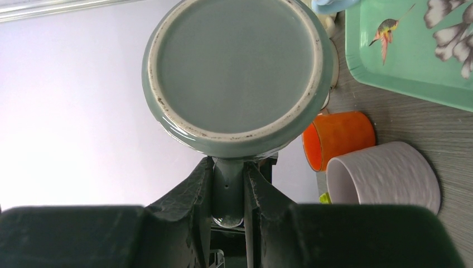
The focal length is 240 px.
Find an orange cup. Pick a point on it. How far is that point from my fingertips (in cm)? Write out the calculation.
Where the fingertips would meet: at (228, 166), depth: about 14.9 cm
Orange cup: at (338, 137), depth: about 34.6 cm
Ahead = object depth - fingertip depth = 34.6 - 14.9 = 19.7 cm
Right of the fingertips: about 15.3 cm
Down from the fingertips: about -1.8 cm
Total distance = sqrt(ahead^2 + right^2 + down^2) = sqrt(19.7^2 + 15.3^2 + (-1.8)^2) = 25.0 cm
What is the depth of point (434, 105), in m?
0.242
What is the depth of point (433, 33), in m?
0.225
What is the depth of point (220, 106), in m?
0.120
